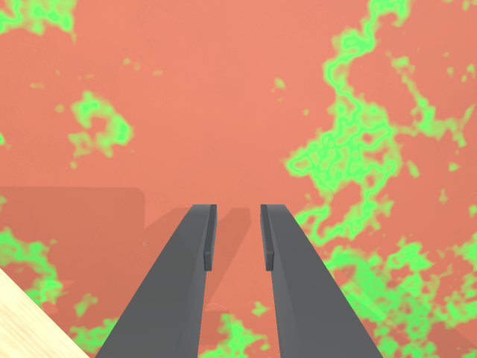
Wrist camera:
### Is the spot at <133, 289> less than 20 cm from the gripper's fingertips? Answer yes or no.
yes

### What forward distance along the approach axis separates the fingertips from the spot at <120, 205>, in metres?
0.014 m

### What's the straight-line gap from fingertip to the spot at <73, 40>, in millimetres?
83 mm

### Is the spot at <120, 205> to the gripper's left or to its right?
left

